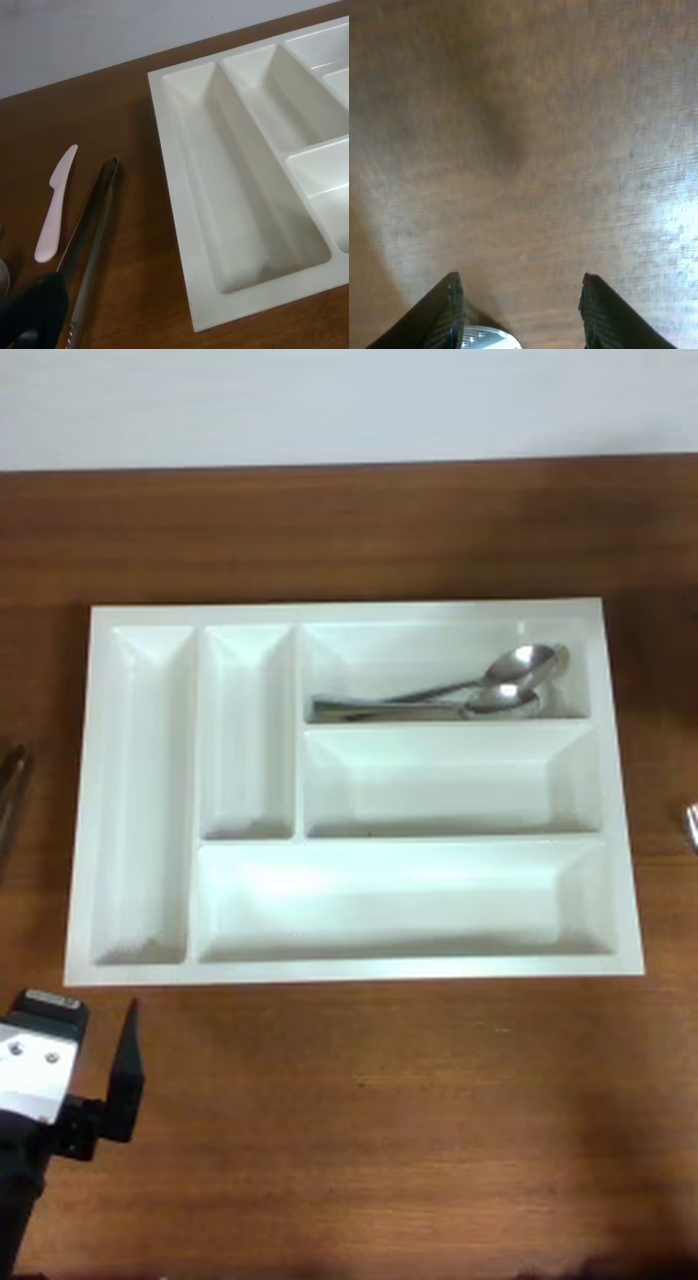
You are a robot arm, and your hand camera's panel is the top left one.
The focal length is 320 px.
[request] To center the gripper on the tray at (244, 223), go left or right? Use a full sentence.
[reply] The side of the gripper that the tray at (244, 223) is on is the right.
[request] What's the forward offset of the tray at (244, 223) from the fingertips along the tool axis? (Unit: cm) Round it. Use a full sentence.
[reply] Counting only the direction the gripper points, the tray at (244, 223) is ahead of the jaw tips by 16 cm.
